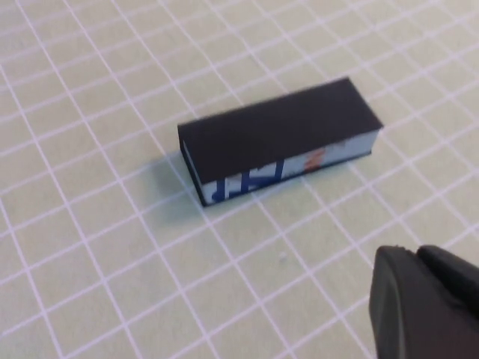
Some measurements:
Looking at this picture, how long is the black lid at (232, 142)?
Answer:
I make the black lid at (232, 142) about 16.7 centimeters.
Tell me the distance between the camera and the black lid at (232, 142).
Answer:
Estimated at 38.5 centimeters.
